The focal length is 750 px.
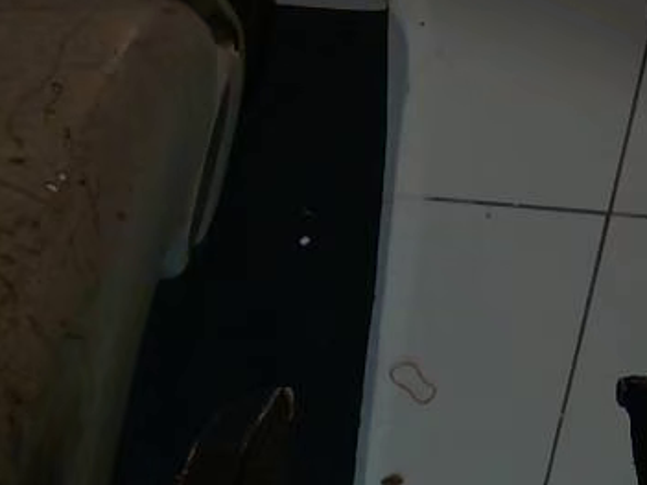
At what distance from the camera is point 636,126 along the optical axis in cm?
61.2

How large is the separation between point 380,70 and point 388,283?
0.178 meters

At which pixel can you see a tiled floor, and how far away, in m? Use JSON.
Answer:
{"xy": [542, 329], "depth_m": 0.671}

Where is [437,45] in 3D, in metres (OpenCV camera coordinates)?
(0.091, -0.155, 0.596)

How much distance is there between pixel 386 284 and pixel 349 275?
0.110 ft

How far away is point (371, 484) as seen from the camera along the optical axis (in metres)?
0.726

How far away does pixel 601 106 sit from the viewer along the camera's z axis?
23.92 inches

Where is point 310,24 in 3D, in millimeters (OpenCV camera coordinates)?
(-8, -162, 579)

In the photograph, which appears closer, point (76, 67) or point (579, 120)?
point (76, 67)

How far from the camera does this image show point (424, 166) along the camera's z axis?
615mm

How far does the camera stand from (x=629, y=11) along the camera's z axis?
59.5 centimetres

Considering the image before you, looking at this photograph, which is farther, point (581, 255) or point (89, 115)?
point (581, 255)

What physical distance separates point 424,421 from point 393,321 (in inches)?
4.47

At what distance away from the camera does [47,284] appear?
0.094 metres

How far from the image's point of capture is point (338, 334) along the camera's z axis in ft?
2.179

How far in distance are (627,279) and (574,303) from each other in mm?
53

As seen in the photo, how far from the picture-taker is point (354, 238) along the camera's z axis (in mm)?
634
